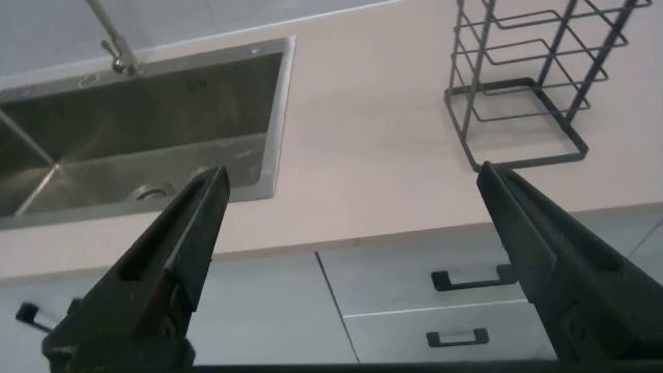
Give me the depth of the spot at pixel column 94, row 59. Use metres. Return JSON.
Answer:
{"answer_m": 0.724}
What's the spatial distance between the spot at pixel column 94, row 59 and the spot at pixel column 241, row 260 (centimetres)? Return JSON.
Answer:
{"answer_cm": 69.2}
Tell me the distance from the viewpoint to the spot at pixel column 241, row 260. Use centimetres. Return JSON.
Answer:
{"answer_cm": 31.6}
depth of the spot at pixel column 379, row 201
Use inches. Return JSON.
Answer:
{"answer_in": 12.5}
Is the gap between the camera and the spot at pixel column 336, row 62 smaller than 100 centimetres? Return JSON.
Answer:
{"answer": true}
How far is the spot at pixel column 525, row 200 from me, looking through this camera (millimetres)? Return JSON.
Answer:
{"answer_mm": 101}
